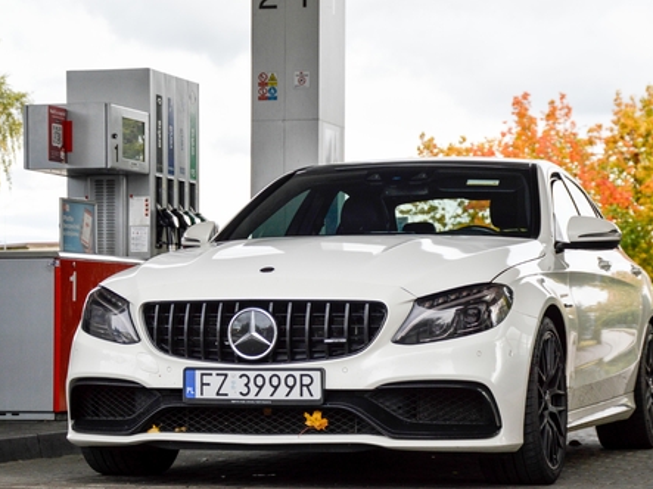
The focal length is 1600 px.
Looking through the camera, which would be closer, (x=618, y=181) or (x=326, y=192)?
(x=326, y=192)

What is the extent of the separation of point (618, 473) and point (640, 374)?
4.80 feet

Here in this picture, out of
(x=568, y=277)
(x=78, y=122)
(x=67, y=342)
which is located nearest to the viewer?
(x=568, y=277)

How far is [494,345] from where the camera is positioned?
6.62 meters

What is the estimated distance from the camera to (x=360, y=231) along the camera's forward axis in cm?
789

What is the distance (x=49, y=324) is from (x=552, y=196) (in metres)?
3.37

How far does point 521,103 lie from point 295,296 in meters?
43.2

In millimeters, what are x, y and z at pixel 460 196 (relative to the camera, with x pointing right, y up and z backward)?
(687, 245, -8215)

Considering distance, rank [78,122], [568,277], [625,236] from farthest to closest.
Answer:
[625,236], [78,122], [568,277]

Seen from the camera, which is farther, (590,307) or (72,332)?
(72,332)

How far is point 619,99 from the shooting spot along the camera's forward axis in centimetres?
4786

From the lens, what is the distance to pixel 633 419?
9501 millimetres

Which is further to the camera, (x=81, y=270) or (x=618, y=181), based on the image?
(x=618, y=181)

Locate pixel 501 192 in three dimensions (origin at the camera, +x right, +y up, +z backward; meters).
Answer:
(0.89, 0.26, -8.10)

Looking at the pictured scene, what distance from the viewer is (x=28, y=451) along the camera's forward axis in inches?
355

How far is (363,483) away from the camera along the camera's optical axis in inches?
285

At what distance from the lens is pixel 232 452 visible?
916 centimetres

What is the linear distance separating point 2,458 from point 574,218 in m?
3.37

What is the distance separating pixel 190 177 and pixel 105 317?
5842 millimetres

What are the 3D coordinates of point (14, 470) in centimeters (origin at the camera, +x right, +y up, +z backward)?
(-159, -115, -819)

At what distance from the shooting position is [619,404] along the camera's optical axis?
8.97 meters

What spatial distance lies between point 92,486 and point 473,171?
102 inches

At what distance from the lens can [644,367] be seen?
9.55 metres
